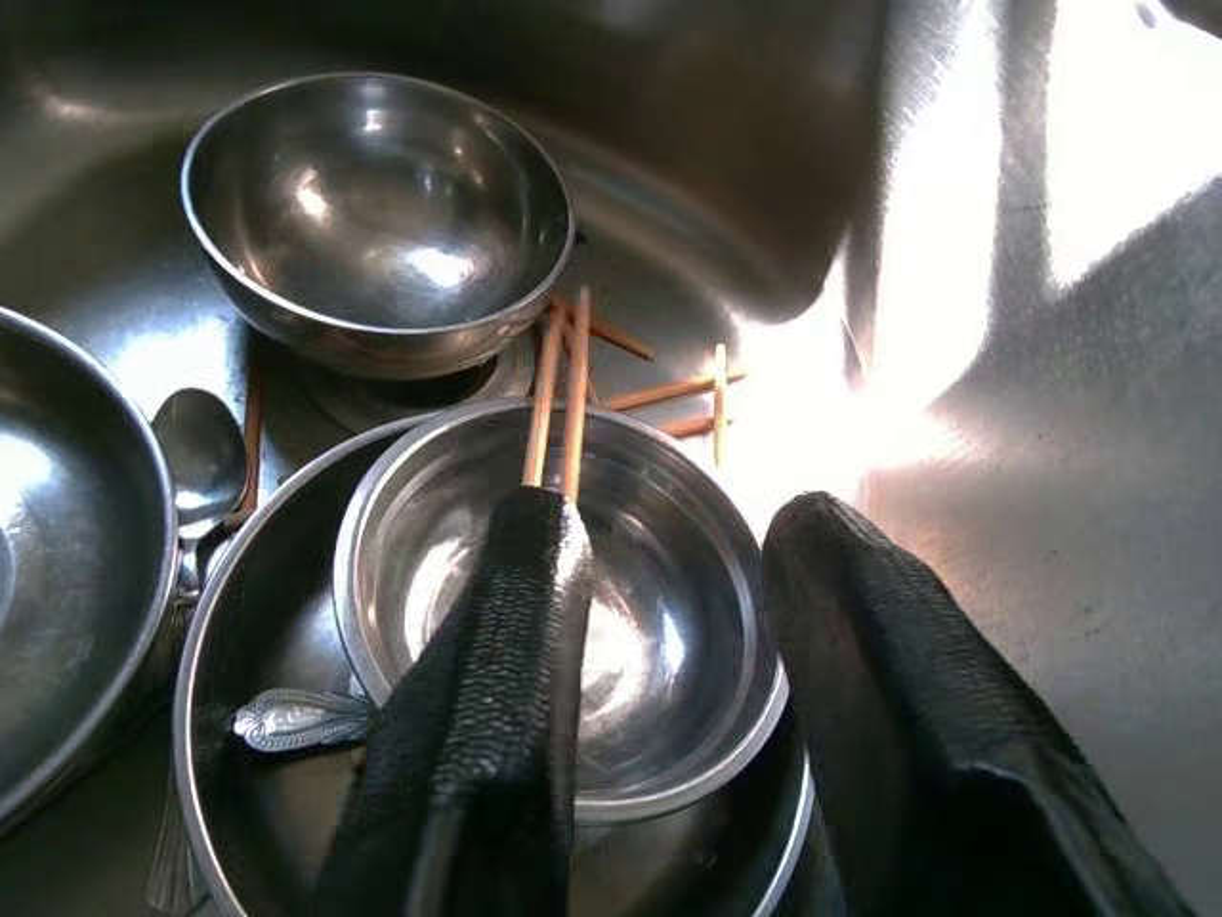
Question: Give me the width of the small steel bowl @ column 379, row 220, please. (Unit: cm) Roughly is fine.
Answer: 15 centimeters.

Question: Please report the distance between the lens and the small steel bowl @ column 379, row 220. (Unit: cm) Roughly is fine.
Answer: 34 centimeters.

